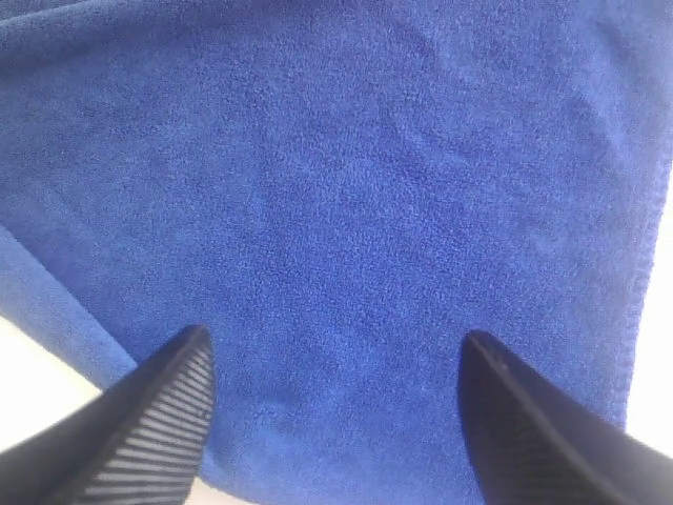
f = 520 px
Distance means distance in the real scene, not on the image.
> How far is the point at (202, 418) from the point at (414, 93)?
A straight line from the point at (202, 418) to the point at (414, 93) would be 13.5 cm long.
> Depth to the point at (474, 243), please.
Relative to the camera, the point at (474, 243) sits at a depth of 19.0 cm.
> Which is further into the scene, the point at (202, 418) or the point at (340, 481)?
Of the point at (202, 418) and the point at (340, 481), the more distant from the viewpoint is the point at (340, 481).
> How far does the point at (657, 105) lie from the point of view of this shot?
Relative to the camera, the point at (657, 105) sits at a depth of 17.9 cm.
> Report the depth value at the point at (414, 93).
The point at (414, 93) has a depth from the camera of 19.3 cm.
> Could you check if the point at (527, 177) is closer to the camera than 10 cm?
nope
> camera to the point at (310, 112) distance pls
Looking through the camera, the point at (310, 112) is about 20.1 cm away.
